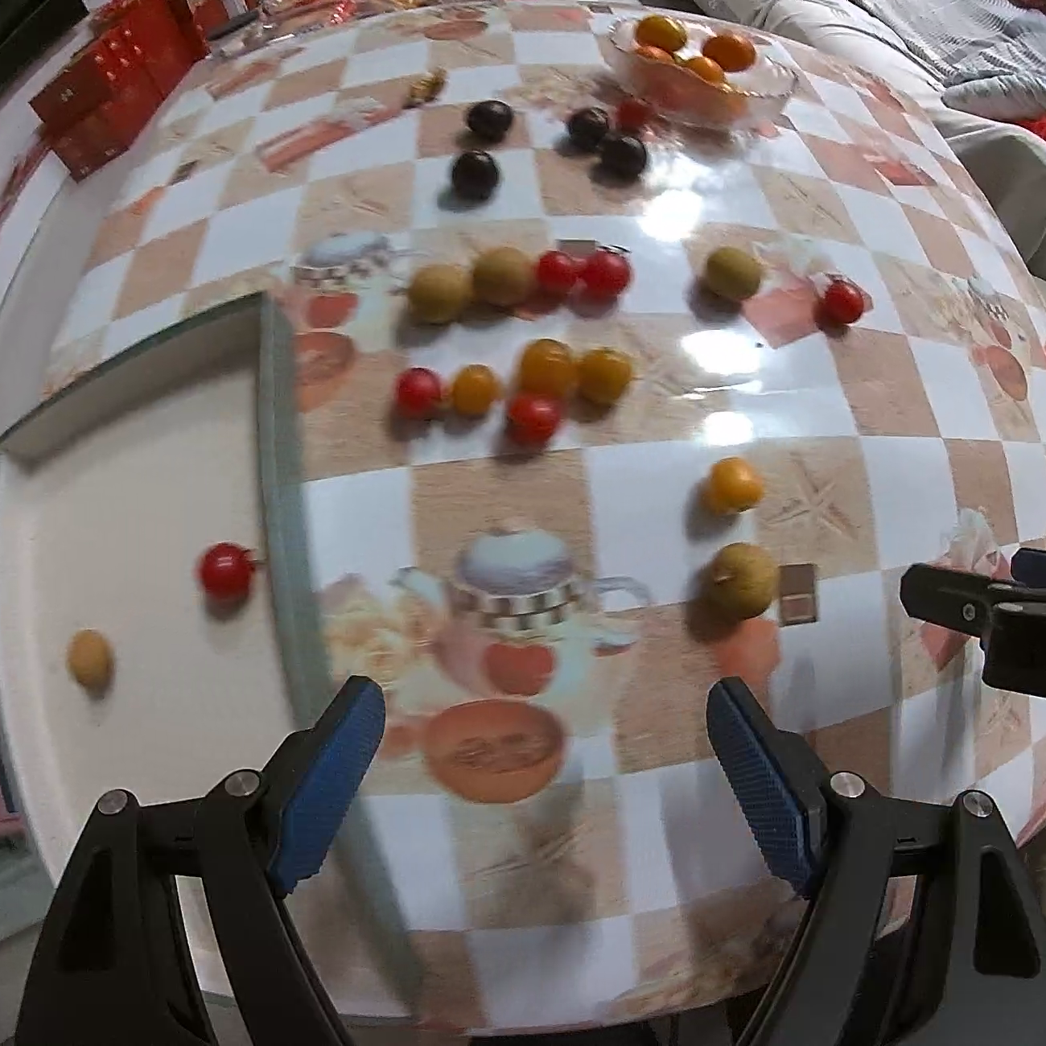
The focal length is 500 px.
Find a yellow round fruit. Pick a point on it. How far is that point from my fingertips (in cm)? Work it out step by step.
Where the fingertips would meet: pixel (544, 678), depth ≈ 13.1 cm
Yellow round fruit: pixel (604, 368), depth ≈ 17.7 cm
Forward = object depth - fingertip depth = 17.7 - 13.1 = 4.6 cm
Right of the fingertips ≈ 2.3 cm
Down from the fingertips ≈ -10.2 cm
Straight-line distance = √(forward² + right² + down²) = √(4.6² + 2.3² + (-10.2)²) = 11.4 cm
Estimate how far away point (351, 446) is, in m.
0.187
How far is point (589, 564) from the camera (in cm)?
18.4
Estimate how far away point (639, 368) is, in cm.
19.6
